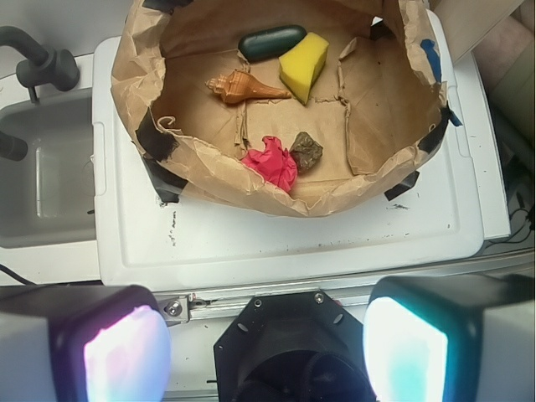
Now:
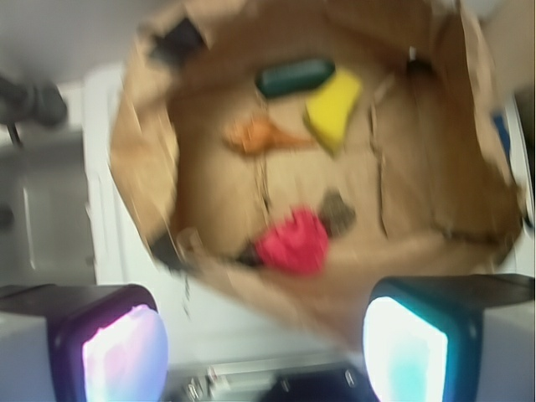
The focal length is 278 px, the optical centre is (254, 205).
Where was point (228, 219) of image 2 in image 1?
hidden
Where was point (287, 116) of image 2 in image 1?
[266, 74]
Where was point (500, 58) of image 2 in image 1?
[453, 22]
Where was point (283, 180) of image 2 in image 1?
[261, 126]
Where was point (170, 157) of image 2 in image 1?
[159, 76]
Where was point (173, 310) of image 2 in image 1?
[161, 240]
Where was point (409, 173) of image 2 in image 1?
[372, 121]
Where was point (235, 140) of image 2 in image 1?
[219, 87]
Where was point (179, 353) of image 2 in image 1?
[165, 280]
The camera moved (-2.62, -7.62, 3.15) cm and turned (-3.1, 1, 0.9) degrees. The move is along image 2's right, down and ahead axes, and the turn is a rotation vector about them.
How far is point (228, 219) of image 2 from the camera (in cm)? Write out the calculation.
Match in image 1: hidden, so can't triangulate
Estimated depth ~ 25.4 cm
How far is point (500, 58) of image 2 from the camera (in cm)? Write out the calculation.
Match in image 1: (453, 22)
Lens distortion: too large to triangulate
Estimated depth ~ 23.3 cm
